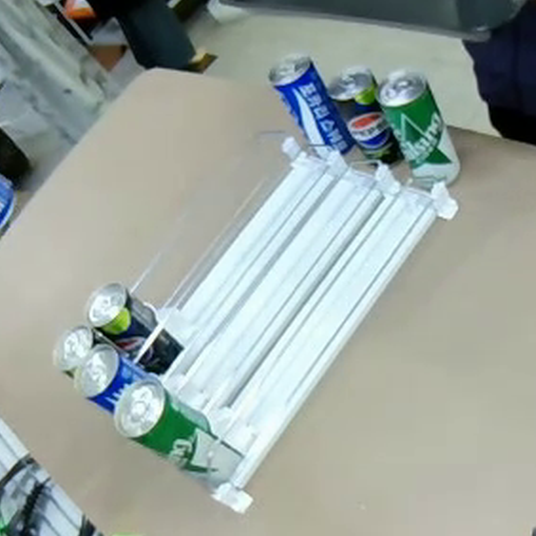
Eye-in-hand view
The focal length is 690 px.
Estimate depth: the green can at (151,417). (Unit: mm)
That's 545 millimetres.
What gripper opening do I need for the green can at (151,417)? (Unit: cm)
roughly 4.6 centimetres
